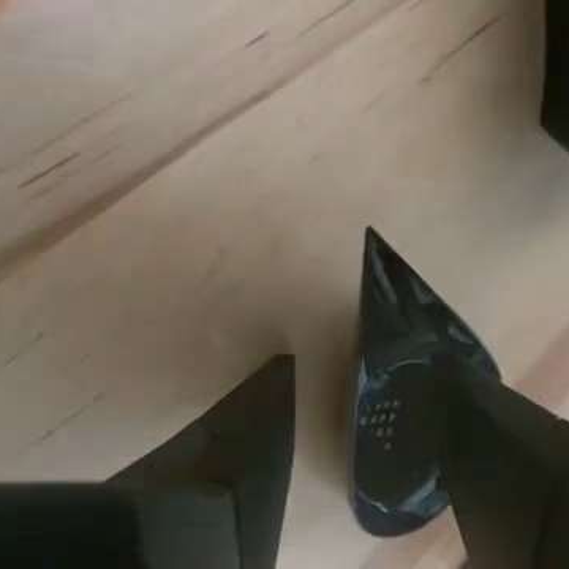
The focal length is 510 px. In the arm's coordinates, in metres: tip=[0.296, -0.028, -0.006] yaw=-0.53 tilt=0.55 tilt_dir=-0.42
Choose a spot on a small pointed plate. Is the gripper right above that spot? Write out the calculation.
Small pointed plate: pixel (403, 380)
Going straight down, the gripper lands at: (366, 375)
Gap right in the image ≈ 0.002 m
Gap up in the image ≈ 0.003 m
Image right, in the arm's axes = (cos(yaw), sin(yaw)) = (cos(-0.53), sin(-0.53)) = (0.863, -0.506)
Image up, in the arm's axes = (-sin(yaw), cos(yaw)) = (0.506, 0.863)
Move = gap right * image right + gap up * image up = 0.002 * (0.863, -0.506) + 0.003 * (0.506, 0.863) = (0.003, 0.002) m
New position = tip + move = (0.296, -0.028) + (0.003, 0.002) = (0.299, -0.026) m
Length of the move = sqrt(0.003^2 + 0.002^2) = 0.004 m
Lined up (within 0.02 m)? 0.004 < 0.02, so yes
